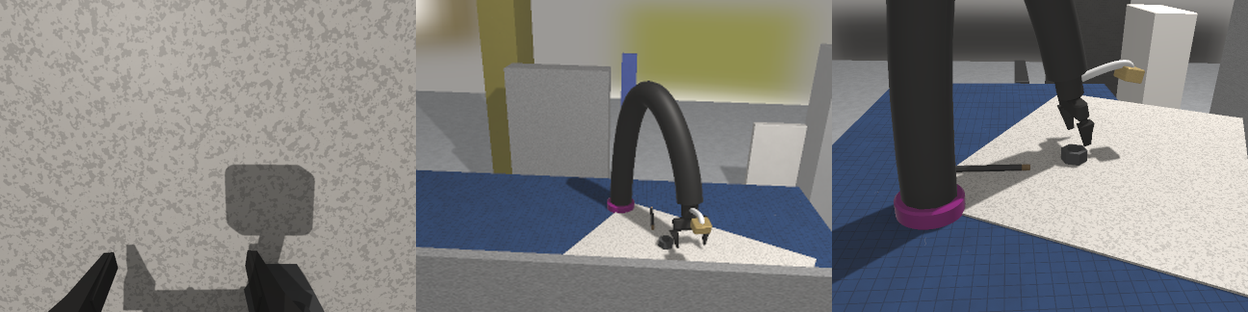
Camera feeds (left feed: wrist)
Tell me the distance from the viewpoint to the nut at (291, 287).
About 11 centimetres

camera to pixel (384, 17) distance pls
About 11 centimetres

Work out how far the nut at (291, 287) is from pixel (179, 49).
About 14 centimetres

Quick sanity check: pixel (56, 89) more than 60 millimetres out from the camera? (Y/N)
Y

